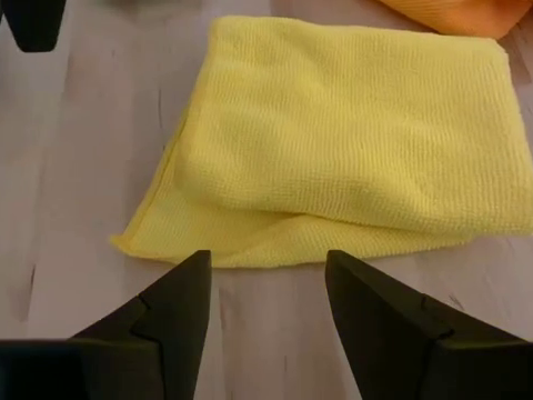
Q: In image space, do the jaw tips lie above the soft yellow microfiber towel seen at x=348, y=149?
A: No.
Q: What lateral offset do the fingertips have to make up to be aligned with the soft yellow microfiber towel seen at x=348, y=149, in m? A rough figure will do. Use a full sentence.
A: The side offset from the fingertips to the soft yellow microfiber towel seen at x=348, y=149 works out to 0.04 metres to the right.
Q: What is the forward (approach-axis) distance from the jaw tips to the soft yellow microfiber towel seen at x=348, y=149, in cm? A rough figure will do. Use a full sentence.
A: The along-axis distance from the fingertips to the soft yellow microfiber towel seen at x=348, y=149 works out to 6 centimetres.
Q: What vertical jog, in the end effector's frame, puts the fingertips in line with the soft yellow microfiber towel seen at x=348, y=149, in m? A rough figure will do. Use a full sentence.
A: The up/down move of the end effector in its own frame that lines it up with the soft yellow microfiber towel seen at x=348, y=149 is 0.02 metres up.
